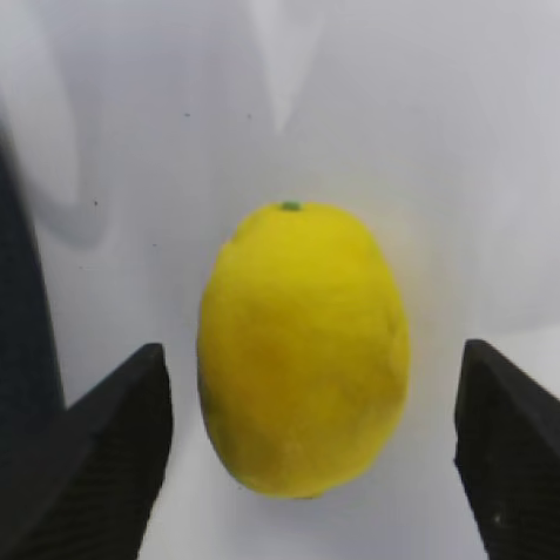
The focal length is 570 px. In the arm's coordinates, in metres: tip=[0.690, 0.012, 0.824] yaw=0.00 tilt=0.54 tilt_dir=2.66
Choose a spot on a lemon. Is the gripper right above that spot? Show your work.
Lemon: pixel (303, 337)
Going straight down, the gripper lands at: (309, 380)
Error right in the picture ≈ 0.001 m
Error up in the picture ≈ 0.011 m
Picture right, in the arm's axes = (cos(yaw), sin(yaw)) = (cos(0.00), sin(0.00)) = (1.000, 0.000)
Picture up, in the arm's axes = (-sin(yaw), cos(yaw)) = (0.000, 1.000)
Move = error right × picture right + error up × picture up = 0.001 × (1.000, 0.000) + 0.011 × (0.000, 1.000) = (0.001, 0.011) m
Target = tip + move = (0.690, 0.012) + (0.001, 0.011) = (0.691, 0.023) m
Distance to move = √(0.001² + 0.011²) = 0.011 m
Lined up (within 0.02 m)? 0.011 < 0.02, so yes
